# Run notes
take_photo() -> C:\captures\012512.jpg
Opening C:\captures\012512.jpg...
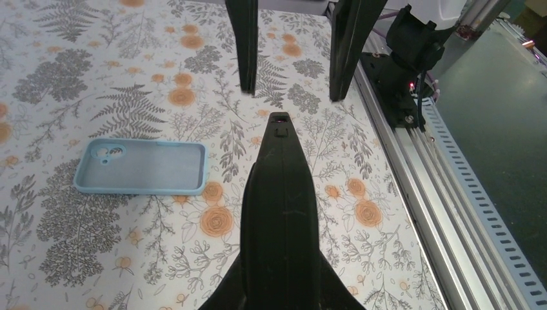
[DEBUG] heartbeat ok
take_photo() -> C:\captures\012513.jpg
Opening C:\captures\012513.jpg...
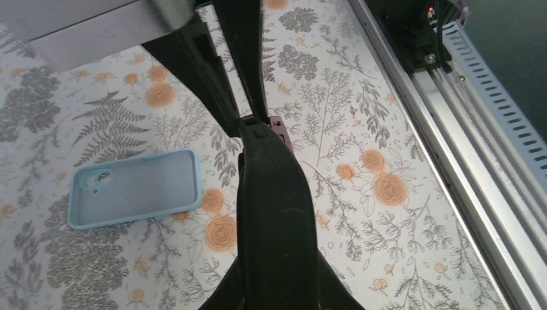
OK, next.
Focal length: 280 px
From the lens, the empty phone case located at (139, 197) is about 330 millimeters away.
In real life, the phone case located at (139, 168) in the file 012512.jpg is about 155 millimeters long.
